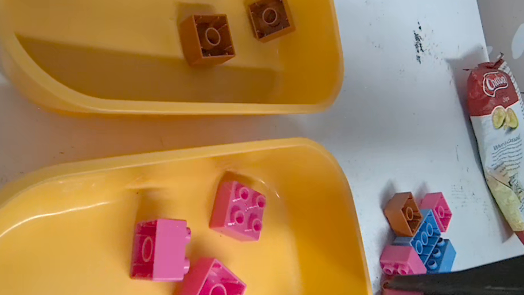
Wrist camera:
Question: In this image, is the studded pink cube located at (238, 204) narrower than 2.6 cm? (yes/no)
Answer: no

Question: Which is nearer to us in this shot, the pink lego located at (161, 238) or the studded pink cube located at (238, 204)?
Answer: the pink lego

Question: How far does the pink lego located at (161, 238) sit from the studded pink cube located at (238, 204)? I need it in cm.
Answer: around 7 cm

